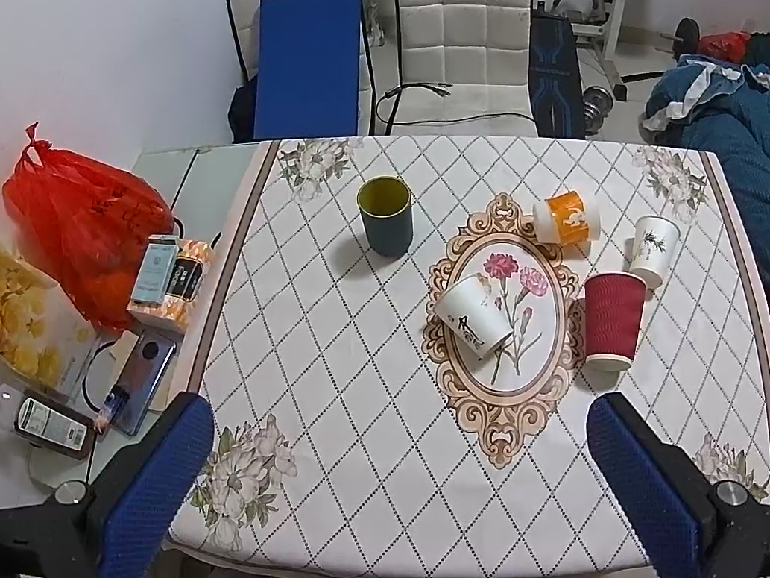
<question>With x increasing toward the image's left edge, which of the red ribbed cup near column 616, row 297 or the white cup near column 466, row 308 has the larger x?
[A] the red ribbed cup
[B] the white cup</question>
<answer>B</answer>
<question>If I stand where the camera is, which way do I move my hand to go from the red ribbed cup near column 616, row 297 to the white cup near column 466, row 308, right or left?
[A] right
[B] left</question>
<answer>B</answer>
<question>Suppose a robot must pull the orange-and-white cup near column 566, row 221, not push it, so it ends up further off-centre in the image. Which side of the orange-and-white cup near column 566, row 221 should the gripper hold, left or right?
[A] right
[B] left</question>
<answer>A</answer>
